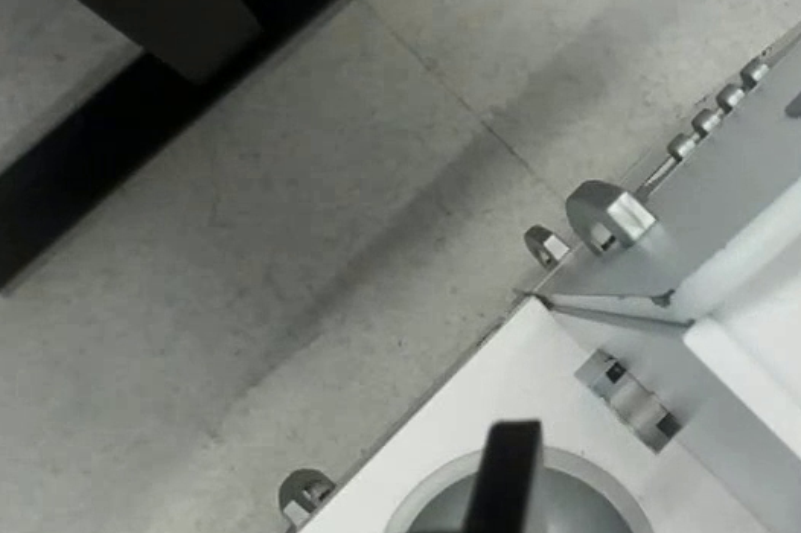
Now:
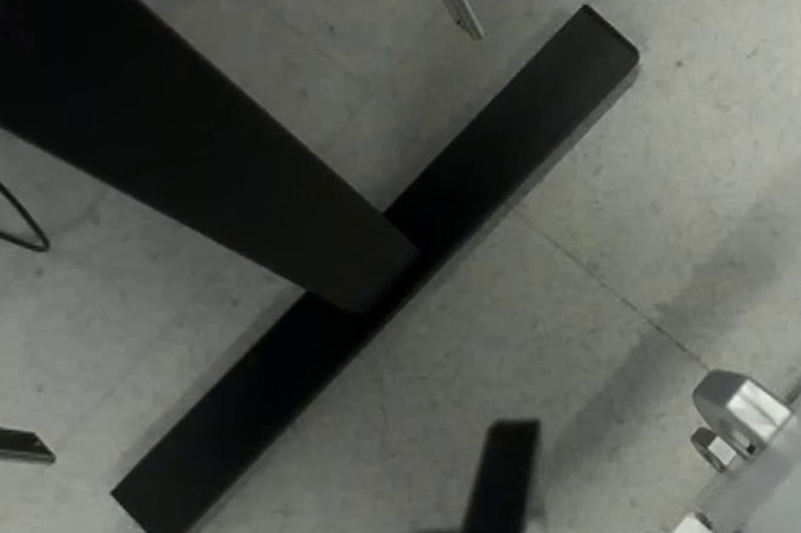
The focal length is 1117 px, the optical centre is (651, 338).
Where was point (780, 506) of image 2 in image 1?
[697, 274]
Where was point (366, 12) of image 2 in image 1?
out of view
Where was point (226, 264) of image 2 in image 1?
[50, 16]
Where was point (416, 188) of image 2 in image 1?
out of view
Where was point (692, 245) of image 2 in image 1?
[530, 55]
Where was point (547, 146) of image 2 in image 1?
out of view
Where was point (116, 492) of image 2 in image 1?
out of view
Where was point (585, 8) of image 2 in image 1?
out of view
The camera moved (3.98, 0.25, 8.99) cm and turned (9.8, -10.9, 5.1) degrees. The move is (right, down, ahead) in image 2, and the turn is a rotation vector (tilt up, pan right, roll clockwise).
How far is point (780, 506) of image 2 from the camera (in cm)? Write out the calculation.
In image 1: (697, 274)
Lens distortion: small
Without the rotation = (697, 274) rotated by (-9.8, 10.9, -5.1) degrees = (918, 453)
Parallax in x = 918 − 780 = 138 px
Pixels from centre = 918 − 651 = 267 px
Depth = (focal length × move right − pixels from centre × move ahead) / parallax = (1117 × 3.98 − 267 × 8.99) / 138 = (4445.66 − 2400.33) / 138 = 2045.33 / 138 = 14.8 cm
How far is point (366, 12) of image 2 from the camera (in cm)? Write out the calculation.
In image 1: out of view, so can't triangulate
Depth by eye ≈ 106.6 cm
